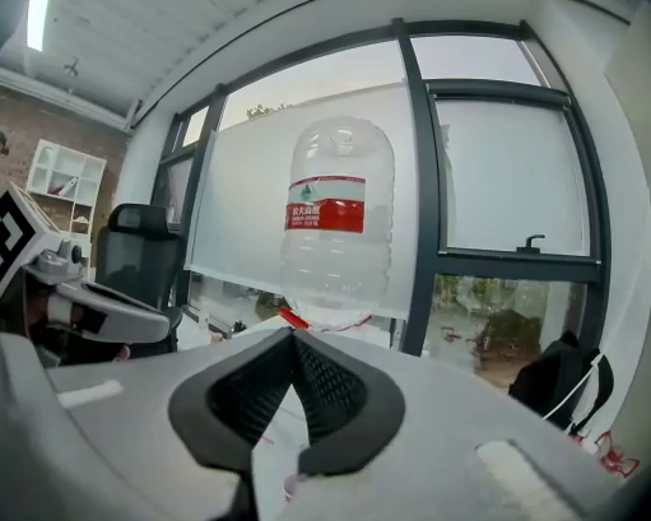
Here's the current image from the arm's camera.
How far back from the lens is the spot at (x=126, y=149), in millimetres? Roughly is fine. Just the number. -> 1634
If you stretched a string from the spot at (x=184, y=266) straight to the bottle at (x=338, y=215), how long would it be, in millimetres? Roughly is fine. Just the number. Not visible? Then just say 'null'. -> 1540
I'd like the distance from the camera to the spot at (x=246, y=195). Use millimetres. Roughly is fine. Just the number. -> 1148
